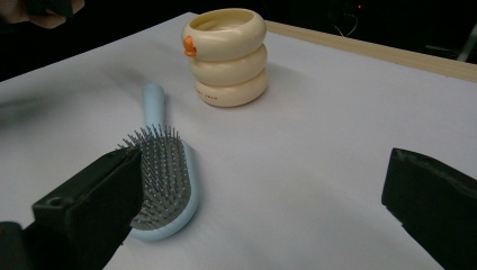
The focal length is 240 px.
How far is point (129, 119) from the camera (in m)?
0.334
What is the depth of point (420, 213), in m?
0.075
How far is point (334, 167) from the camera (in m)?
0.232
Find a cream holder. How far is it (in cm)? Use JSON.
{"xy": [224, 34], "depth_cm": 26.0}
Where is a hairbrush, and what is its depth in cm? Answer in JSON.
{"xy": [169, 176], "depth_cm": 21.5}
